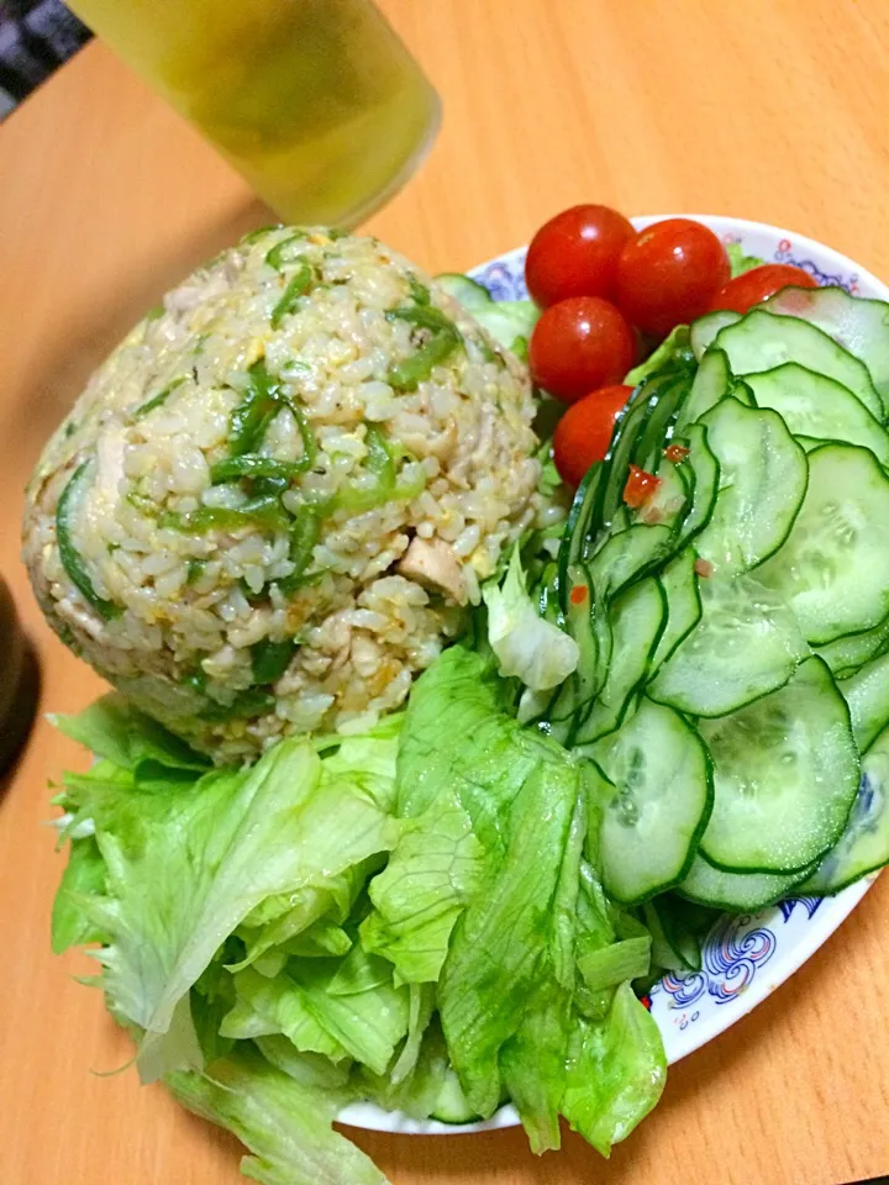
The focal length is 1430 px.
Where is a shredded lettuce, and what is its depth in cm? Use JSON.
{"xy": [526, 635], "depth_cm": 28.8}
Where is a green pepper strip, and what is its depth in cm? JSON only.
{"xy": [73, 552], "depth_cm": 29.6}
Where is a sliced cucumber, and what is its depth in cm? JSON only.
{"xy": [782, 775], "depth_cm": 25.8}
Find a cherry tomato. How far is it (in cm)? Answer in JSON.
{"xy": [669, 274], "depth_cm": 34.0}
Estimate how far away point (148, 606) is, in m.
0.290
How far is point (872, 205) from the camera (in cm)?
36.6
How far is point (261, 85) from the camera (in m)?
0.378
